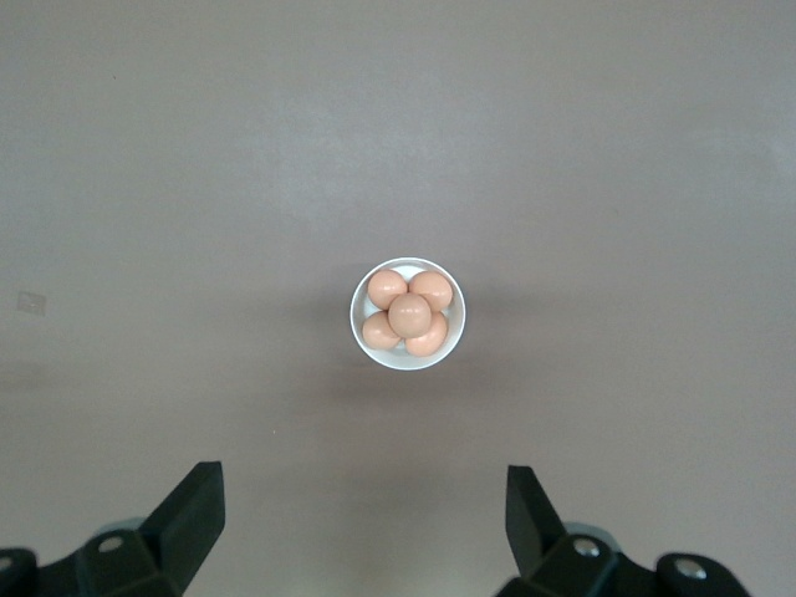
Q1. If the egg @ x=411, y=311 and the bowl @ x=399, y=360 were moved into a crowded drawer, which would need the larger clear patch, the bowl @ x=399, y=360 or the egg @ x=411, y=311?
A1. the bowl

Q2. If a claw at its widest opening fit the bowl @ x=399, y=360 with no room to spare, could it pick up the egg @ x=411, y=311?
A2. yes

